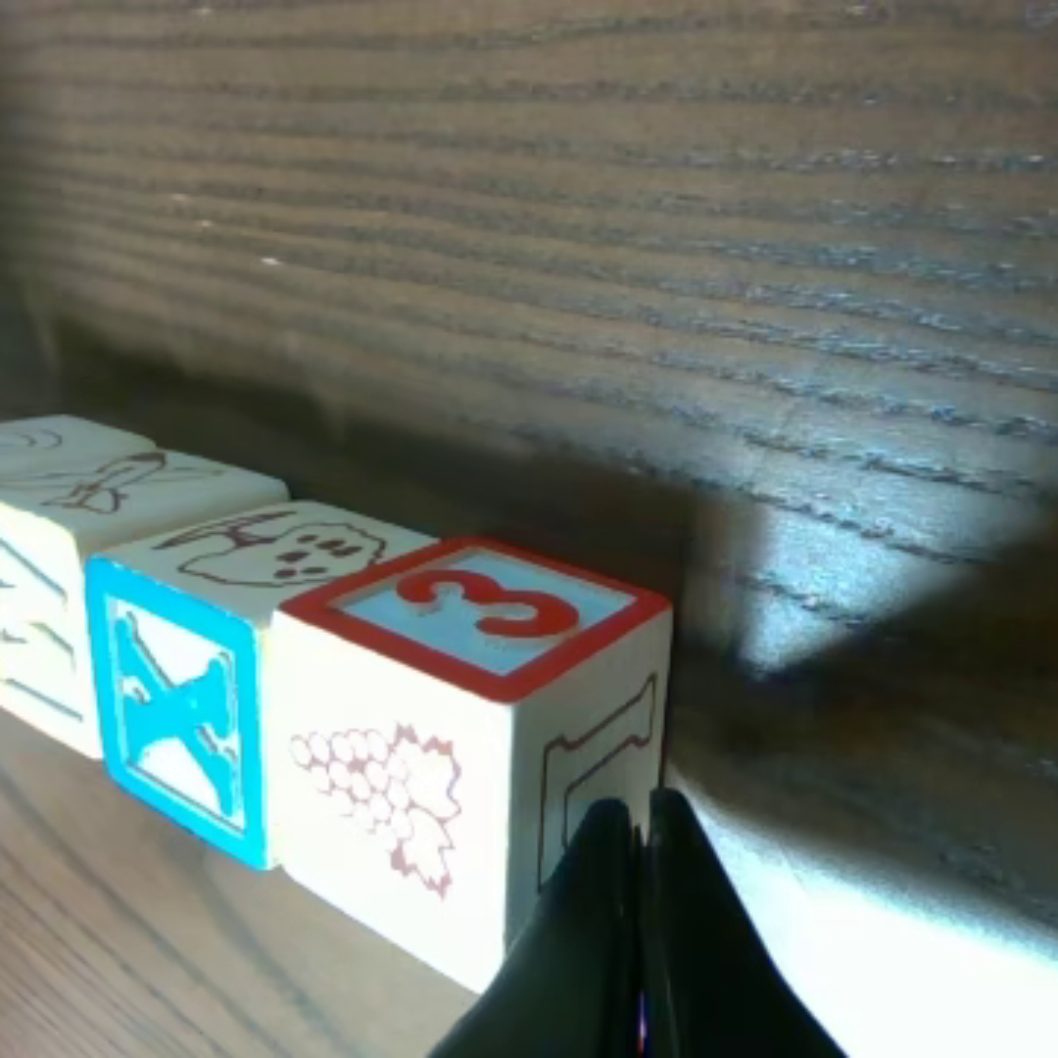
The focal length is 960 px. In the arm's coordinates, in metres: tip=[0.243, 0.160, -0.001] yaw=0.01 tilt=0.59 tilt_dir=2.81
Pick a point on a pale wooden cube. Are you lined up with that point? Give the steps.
Pale wooden cube: pixel (465, 665)
Where the gripper would land: (684, 810)
Offset right in the image ≈ -0.007 m
Offset up in the image ≈ 0.025 m
Image right, in the arm's axes = (cos(yaw), sin(yaw)) = (cos(0.01), sin(0.01)) = (1.000, 0.010)
Image up, in the arm's axes = (-sin(yaw), cos(yaw)) = (-0.010, 1.000)
Move = offset right × image right + offset up × image up = -0.007 × (1.000, 0.010) + 0.025 × (-0.010, 1.000) = (-0.007, 0.025) m
New position = tip + move = (0.243, 0.160) + (-0.007, 0.025) = (0.236, 0.185) m
Length of the move = √((-0.007)² + 0.025²) = 0.026 m
Lined up (within 0.02 m)? 0.026 ≥ 0.02, so no
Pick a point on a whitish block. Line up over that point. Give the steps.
Whitish block: pixel (54, 512)
Where the gripper would land: (684, 810)
Offset right in the image ≈ -0.070 m
Offset up in the image ≈ 0.031 m
Image right, in the arm's axes = (cos(yaw), sin(yaw)) = (cos(0.01), sin(0.01)) = (1.000, 0.010)
Image up, in the arm's axes = (-sin(yaw), cos(yaw)) = (-0.010, 1.000)
Move = offset right × image right + offset up × image up = -0.070 × (1.000, 0.010) + 0.031 × (-0.010, 1.000) = (-0.070, 0.030) m
New position = tip + move = (0.243, 0.160) + (-0.070, 0.030) = (0.173, 0.190) m
Length of the move = √((-0.070)² + 0.030²) = 0.076 m
Lined up to begin with (within 0.02 m)? 0.076 ≥ 0.02, so no
